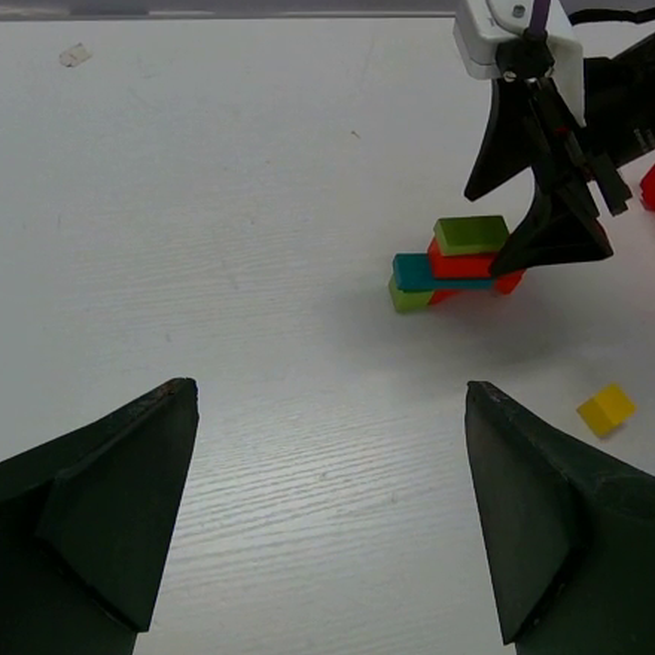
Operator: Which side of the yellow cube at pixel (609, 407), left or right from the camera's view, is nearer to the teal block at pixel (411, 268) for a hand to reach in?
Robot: left
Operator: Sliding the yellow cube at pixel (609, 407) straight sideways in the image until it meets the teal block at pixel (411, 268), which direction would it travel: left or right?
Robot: left
